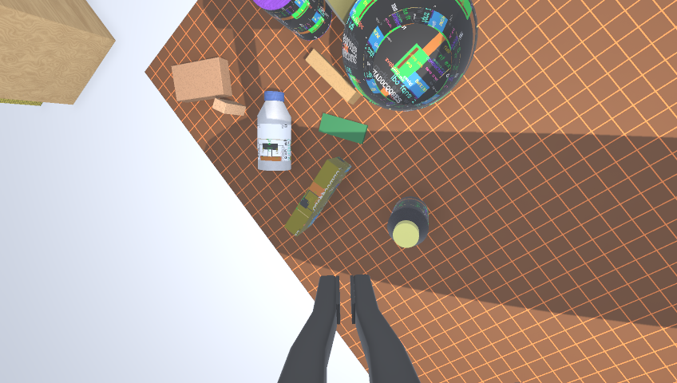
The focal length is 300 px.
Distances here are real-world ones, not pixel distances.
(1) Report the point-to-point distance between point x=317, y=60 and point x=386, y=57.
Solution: 9.7cm
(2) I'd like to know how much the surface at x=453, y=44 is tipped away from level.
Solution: 76°
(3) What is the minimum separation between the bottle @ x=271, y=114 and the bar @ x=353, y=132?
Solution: 4.3cm
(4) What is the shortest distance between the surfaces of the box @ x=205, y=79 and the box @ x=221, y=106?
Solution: 1.1cm
